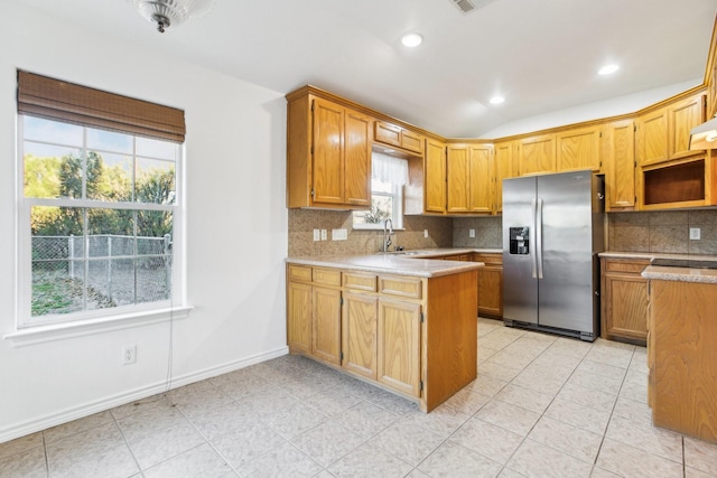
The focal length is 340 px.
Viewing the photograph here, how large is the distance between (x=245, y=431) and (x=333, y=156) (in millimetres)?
2235

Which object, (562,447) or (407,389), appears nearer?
(562,447)

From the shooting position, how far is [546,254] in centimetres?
373

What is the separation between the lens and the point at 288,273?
10.5ft

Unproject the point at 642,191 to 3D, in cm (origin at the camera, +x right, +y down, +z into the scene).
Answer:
(292, -48, 351)

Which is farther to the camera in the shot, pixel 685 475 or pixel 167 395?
pixel 167 395

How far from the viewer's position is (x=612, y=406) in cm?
219

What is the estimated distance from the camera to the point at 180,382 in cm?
254

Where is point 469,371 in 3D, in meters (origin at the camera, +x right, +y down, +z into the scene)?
(0.83, 0.98, 2.54)

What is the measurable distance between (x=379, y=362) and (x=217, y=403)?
1111 millimetres

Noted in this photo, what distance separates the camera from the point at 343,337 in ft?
8.62

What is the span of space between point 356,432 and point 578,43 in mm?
3344

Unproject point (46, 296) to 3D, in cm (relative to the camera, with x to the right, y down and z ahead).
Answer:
(-190, 35, 208)

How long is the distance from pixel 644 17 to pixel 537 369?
276cm

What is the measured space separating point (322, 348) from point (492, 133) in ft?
12.7

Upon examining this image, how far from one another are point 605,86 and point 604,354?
272 cm

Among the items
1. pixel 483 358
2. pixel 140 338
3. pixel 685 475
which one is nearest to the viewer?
pixel 685 475

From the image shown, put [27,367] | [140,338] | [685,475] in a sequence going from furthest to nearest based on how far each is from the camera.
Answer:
[140,338] → [27,367] → [685,475]

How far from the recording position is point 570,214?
3547mm

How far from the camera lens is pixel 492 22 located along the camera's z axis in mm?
2512

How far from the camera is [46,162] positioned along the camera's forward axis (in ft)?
6.80

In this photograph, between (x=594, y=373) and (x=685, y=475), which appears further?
(x=594, y=373)

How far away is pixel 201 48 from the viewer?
247cm
